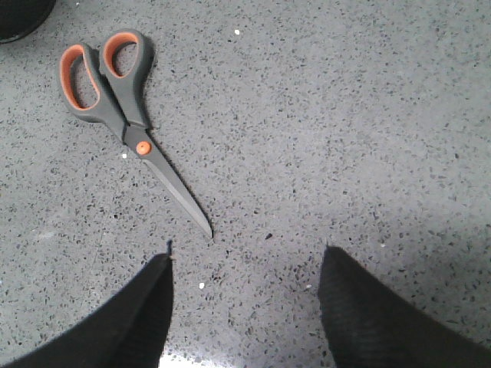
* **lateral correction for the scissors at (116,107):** Left
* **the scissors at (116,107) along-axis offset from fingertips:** 181 mm
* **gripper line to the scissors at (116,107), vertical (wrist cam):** Up by 20 mm
